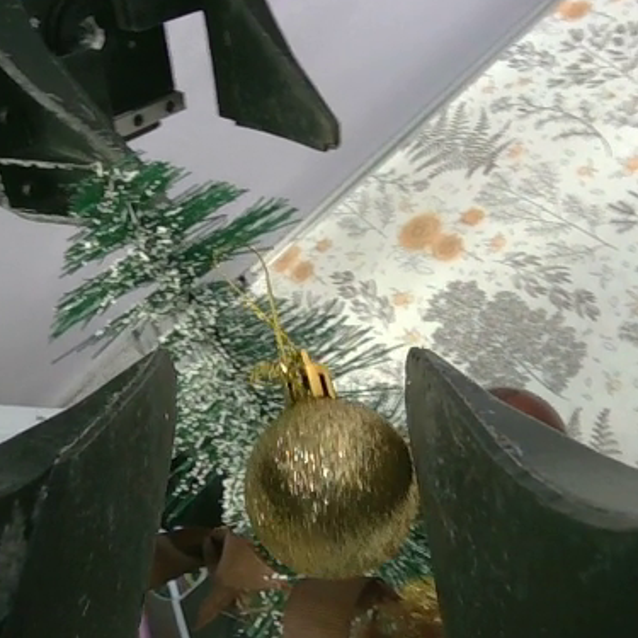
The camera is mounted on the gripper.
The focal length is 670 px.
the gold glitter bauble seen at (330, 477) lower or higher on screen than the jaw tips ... lower
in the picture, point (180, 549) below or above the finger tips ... below
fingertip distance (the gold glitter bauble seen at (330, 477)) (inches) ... 1.2
